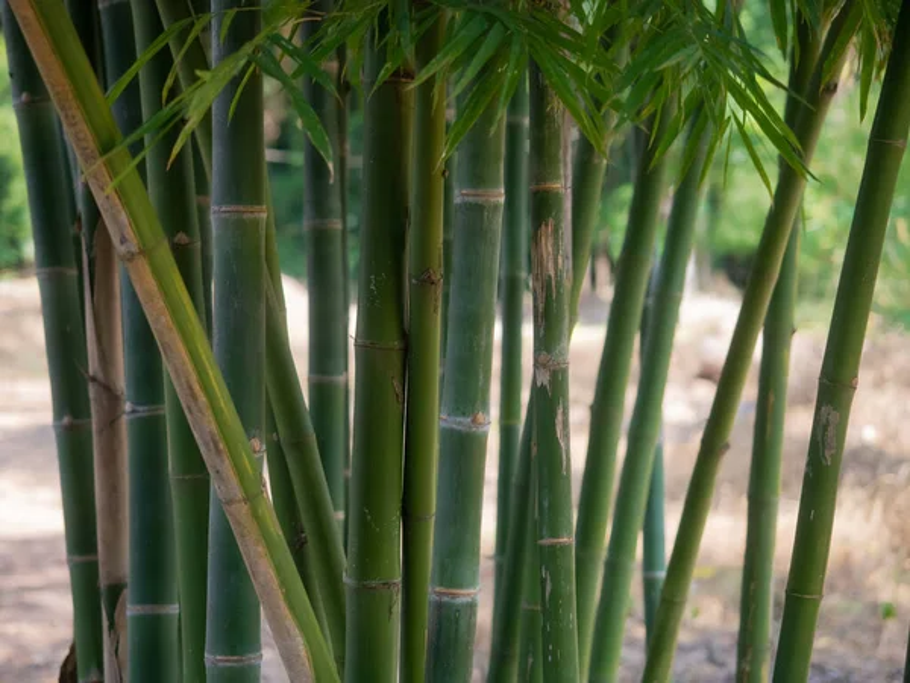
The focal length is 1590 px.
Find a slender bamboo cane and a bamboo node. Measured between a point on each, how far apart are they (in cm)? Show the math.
Slender bamboo cane: at (769, 421), depth ≈ 274.7 cm
Bamboo node: at (232, 659), depth ≈ 193.3 cm
Difference in the image plane ≈ 85.2 cm
Depth difference = 274.7 − 193.3 = 81.4 cm
Total distance = √(difference in the image plane² + depth difference²) = √(85.2² + 81.4²) = 117.8 cm
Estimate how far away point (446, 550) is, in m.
1.985
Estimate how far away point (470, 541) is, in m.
1.987
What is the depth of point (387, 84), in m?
1.841
